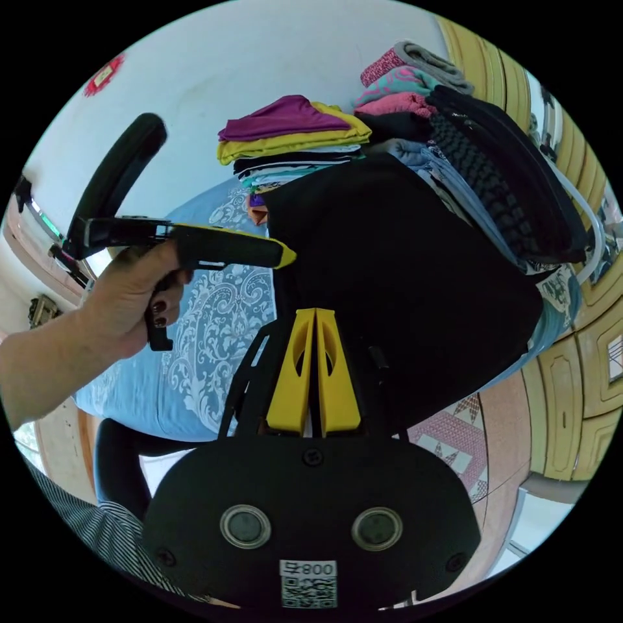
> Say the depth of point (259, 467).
41 mm
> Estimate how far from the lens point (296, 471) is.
41 mm
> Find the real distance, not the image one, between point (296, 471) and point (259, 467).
11 mm
